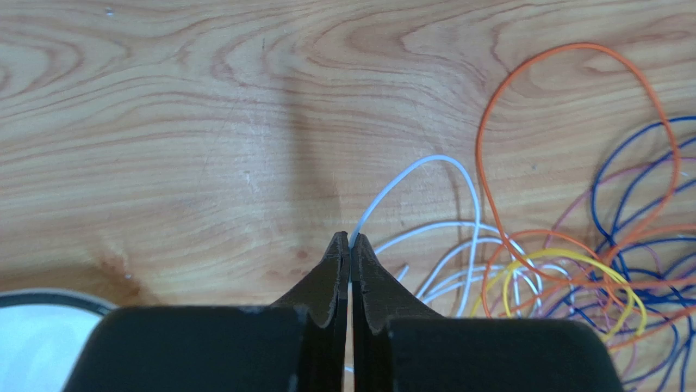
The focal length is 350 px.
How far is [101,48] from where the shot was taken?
0.135m

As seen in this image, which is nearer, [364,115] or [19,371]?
[364,115]

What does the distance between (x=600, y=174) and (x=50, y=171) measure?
257mm

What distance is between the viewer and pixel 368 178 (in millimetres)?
167

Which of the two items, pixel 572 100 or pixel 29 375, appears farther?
pixel 29 375

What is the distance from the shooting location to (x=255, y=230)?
0.173 m

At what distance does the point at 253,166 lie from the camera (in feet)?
0.525

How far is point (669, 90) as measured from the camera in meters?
0.164

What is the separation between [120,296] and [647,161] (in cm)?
27.9

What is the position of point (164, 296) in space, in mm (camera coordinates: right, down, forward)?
(-98, 51, 183)

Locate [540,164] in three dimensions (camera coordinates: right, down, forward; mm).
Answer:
(93, -17, 173)

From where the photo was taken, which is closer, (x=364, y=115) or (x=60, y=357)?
(x=364, y=115)

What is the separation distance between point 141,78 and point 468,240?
16.9 centimetres

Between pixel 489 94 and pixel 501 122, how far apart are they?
0.015m

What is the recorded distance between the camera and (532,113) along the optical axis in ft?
0.532

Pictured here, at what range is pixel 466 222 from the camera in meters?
0.181

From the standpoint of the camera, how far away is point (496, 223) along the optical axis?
17.8cm

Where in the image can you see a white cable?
(433,158)
